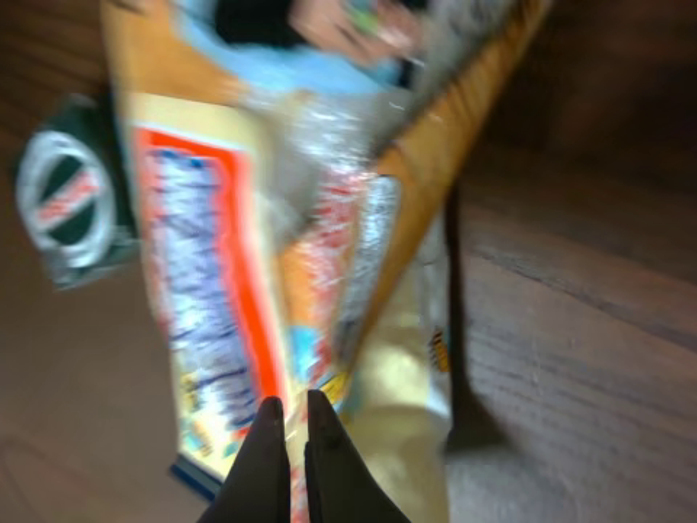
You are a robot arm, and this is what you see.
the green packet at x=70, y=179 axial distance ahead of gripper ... 10.8 cm
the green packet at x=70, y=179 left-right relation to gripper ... Left
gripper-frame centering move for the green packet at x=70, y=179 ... Left: 8.3 cm / up: 2.3 cm
